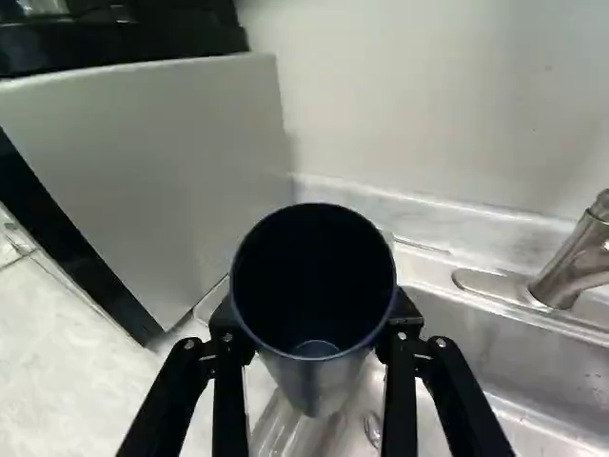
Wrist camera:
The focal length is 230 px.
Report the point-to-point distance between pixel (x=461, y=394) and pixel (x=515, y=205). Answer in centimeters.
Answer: 40.6 centimeters
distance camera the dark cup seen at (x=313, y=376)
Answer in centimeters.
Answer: 9.9 centimeters
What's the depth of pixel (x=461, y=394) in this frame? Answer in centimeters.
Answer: 9.1 centimeters
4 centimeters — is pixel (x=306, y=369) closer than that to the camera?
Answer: No
